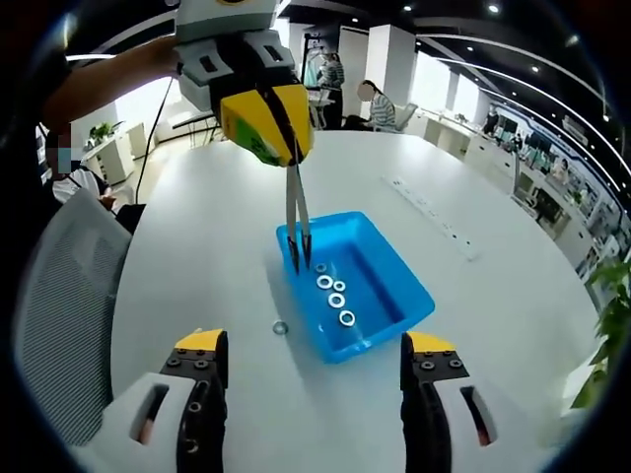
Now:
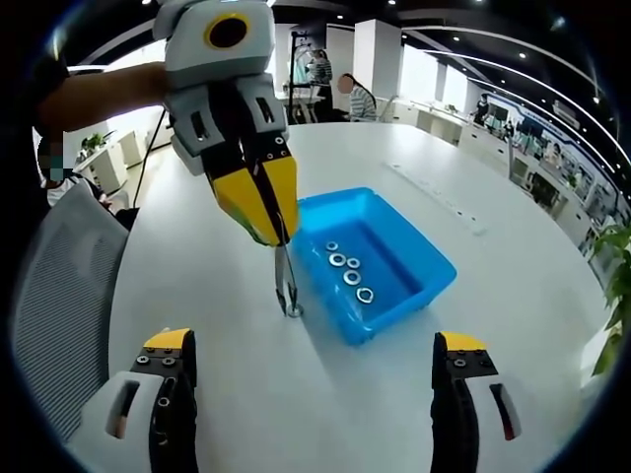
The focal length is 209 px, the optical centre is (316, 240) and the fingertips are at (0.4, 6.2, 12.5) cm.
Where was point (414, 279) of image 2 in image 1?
[396, 307]
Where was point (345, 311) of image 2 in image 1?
[326, 334]
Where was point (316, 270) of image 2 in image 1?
[304, 291]
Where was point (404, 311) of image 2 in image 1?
[382, 340]
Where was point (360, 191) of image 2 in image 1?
[353, 215]
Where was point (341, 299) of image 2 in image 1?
[323, 321]
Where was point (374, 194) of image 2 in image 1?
[366, 219]
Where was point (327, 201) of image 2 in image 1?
[321, 225]
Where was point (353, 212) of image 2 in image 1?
[345, 235]
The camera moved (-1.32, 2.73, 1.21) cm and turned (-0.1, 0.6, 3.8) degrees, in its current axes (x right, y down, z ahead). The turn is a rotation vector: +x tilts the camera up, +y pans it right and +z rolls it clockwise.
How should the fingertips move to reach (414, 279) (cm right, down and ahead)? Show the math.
In image 1: (396, 307)
Lens distortion: too large to triangulate
Estimated depth ≈ 21.5 cm
Right of the camera ≈ 11.1 cm
Down from the camera ≈ 4.4 cm
Offset = (right, down, depth) - fingertips = (11.1, 4.4, 21.5) - (0.4, 6.2, 12.5) = (10.7, -1.8, 9.0) cm
Would closing now pinch that exact spot? no
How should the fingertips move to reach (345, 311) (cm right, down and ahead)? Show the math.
In image 1: (326, 334)
Lens distortion: too large to triangulate
Estimated depth ≈ 14.7 cm
Right of the camera ≈ 2.1 cm
Down from the camera ≈ 5.3 cm
Offset = (right, down, depth) - fingertips = (2.1, 5.3, 14.7) - (0.4, 6.2, 12.5) = (1.7, -0.9, 2.2) cm
Would closing now pinch that exact spot? no
